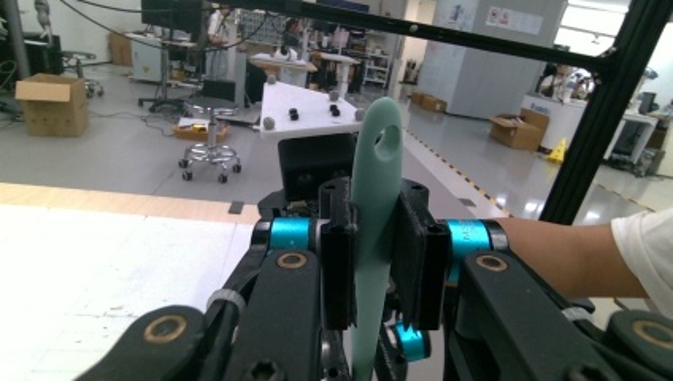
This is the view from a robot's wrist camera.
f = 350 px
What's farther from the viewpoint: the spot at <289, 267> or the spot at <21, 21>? the spot at <21, 21>
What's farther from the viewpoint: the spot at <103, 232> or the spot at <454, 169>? the spot at <454, 169>
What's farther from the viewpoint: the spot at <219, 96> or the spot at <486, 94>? the spot at <486, 94>
